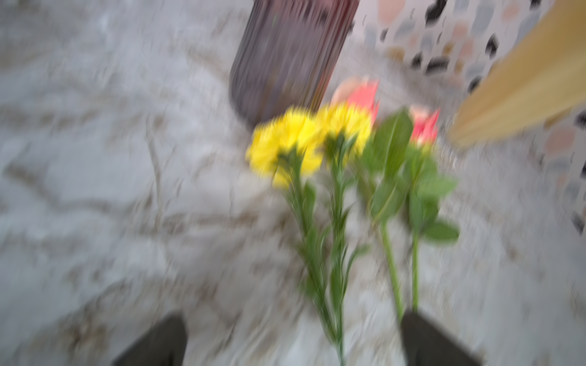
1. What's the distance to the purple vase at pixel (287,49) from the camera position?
19.6 cm
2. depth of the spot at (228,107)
25.3 cm
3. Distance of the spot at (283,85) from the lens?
21.0 cm
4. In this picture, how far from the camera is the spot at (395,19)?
45.2 cm
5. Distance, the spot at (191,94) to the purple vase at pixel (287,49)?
11.5 cm
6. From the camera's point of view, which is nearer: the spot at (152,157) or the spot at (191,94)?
the spot at (152,157)
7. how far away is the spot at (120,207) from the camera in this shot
17.2 cm
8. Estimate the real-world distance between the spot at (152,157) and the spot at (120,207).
4.7 cm
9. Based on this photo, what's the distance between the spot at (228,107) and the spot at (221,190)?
9.6 cm
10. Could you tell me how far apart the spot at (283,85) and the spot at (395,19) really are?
38.2 cm
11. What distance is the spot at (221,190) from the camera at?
20.8 cm
